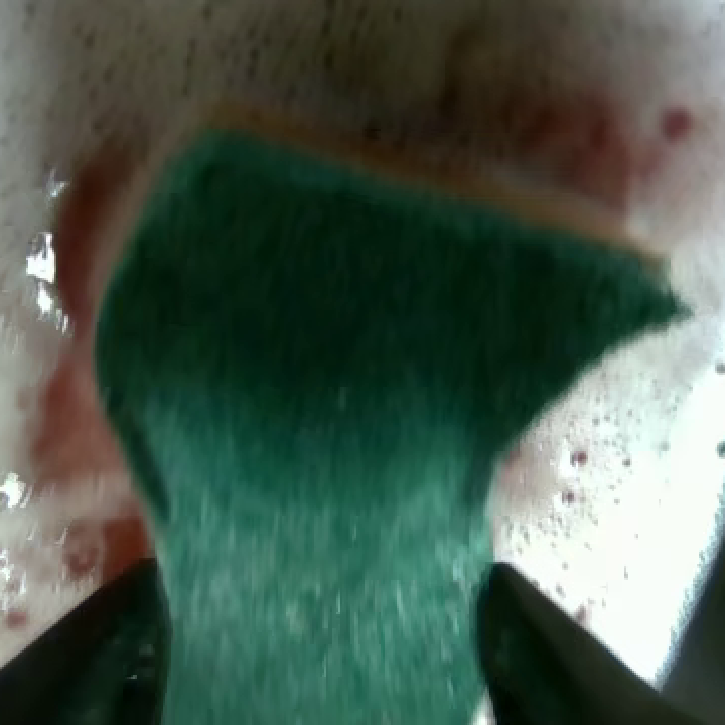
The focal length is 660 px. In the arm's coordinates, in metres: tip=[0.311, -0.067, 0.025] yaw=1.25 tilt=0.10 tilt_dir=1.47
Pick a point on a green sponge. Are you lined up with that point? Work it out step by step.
Green sponge: pixel (349, 325)
Going straight down, the gripper lands at: (316, 595)
Gap right in the picture ≈ 0.004 m
Gap up in the picture ≈ 0.041 m
Picture right, in the arm's axes = (cos(yaw), sin(yaw)) = (cos(1.25), sin(1.25)) = (0.315, 0.949)
Picture up, in the arm's axes = (-sin(yaw), cos(yaw)) = (-0.949, 0.315)
Move = gap right × picture right + gap up × picture up = 0.004 × (0.315, 0.949) + 0.041 × (-0.949, 0.315) = (-0.038, 0.017) m
New position = tip + move = (0.311, -0.067) + (-0.038, 0.017) = (0.273, -0.050) m
Length of the move = √((-0.038)² + 0.017²) = 0.042 m
Lined up (within 0.02 m)? 0.042 ≥ 0.02, so no
